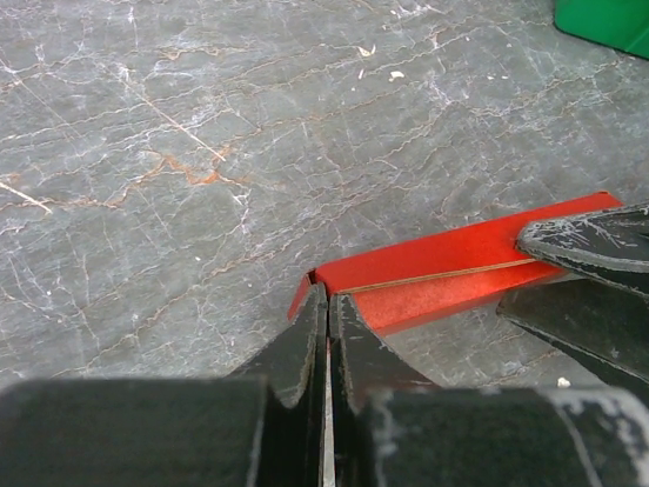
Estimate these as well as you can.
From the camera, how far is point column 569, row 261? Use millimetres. 148 mm
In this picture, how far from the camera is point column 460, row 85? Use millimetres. 292 mm
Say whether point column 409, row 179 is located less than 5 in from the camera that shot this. No
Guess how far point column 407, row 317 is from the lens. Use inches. 5.9 in
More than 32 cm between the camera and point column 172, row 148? No
